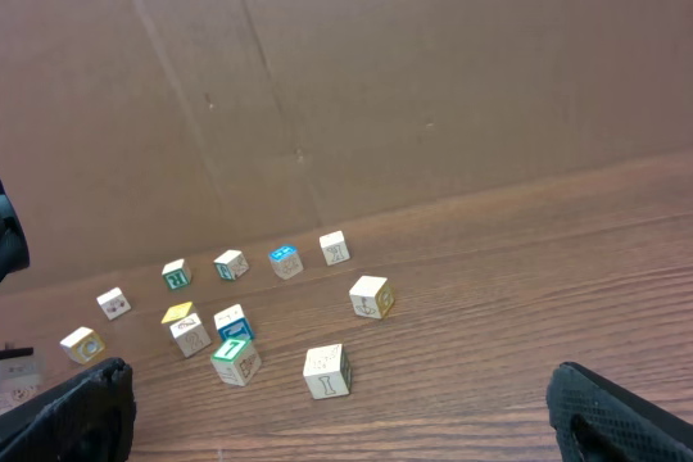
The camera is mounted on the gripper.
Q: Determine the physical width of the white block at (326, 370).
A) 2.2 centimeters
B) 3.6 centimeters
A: B
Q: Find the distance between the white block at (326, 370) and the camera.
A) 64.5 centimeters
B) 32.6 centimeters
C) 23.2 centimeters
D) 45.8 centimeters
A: B
